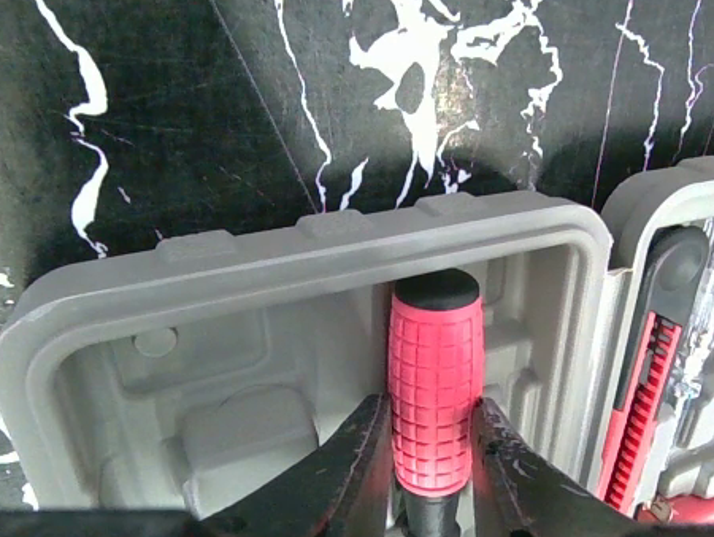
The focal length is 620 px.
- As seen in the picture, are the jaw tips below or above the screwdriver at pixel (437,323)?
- The jaw tips appear below the screwdriver at pixel (437,323) in the picture.
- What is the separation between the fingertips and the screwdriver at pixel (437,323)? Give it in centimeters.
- Something like 2.7 centimeters.
